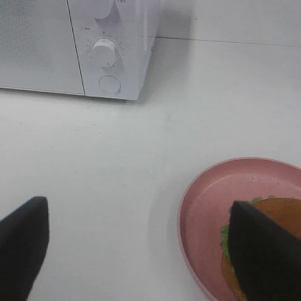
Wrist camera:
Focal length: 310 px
Is pixel [207, 144] out past 10 inches from the camera?
Answer: Yes
Estimate depth: pixel [2, 209]. Round it.
Answer: Approx. 15 inches
Check which of the pink plate at [217, 207] and pixel [225, 125] is farther from the camera.
Answer: Pixel [225, 125]
